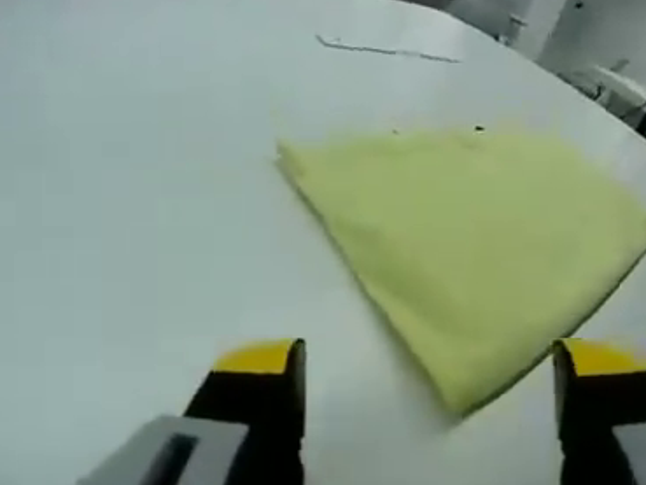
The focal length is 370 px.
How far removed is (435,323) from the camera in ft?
0.634

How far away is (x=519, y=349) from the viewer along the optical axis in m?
0.182

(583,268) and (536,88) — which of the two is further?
(536,88)

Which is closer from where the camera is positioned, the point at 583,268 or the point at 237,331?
the point at 237,331

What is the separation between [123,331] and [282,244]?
0.108m

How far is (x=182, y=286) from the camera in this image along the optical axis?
0.189 meters

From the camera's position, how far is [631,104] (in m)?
1.615

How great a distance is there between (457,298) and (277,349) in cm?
13.3

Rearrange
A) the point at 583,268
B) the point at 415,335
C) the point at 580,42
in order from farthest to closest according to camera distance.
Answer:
1. the point at 580,42
2. the point at 583,268
3. the point at 415,335

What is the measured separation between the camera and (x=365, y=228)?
23.5 cm

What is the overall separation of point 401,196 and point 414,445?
17.6cm

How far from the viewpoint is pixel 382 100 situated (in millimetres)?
388

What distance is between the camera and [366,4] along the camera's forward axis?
835 mm

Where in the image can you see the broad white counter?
[60, 163]

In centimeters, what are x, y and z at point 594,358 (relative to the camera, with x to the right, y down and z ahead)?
(7.4, 3.7, 8.2)

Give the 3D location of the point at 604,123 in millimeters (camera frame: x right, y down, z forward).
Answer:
(580, -242, 576)

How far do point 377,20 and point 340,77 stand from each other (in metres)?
0.424

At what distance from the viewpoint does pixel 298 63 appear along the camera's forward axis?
425mm
